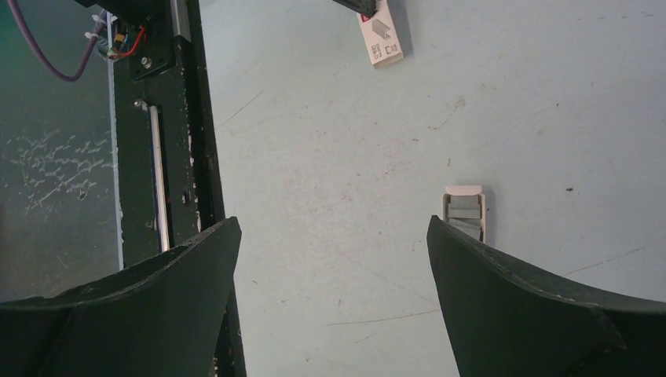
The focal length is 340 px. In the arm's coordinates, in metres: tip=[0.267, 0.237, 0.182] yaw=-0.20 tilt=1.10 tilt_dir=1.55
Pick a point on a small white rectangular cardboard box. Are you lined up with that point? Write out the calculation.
Small white rectangular cardboard box: at (382, 43)
Where the gripper would land if lowered vertically: (396, 239)
Offset right in the image ≈ -0.003 m
Offset up in the image ≈ 0.184 m
Image right, in the arm's axes = (cos(yaw), sin(yaw)) = (cos(-0.20), sin(-0.20)) = (0.980, -0.199)
Image up, in the arm's axes = (-sin(yaw), cos(yaw)) = (0.199, 0.980)
Move = offset right * image right + offset up * image up = -0.003 * (0.980, -0.199) + 0.184 * (0.199, 0.980) = (0.034, 0.181) m
Target = tip + move = (0.267, 0.237) + (0.034, 0.181) = (0.301, 0.418) m
Length of the move = sqrt(0.034^2 + 0.181^2) = 0.184 m
Lined up (within 0.02 m)? 0.184 >= 0.02, so no
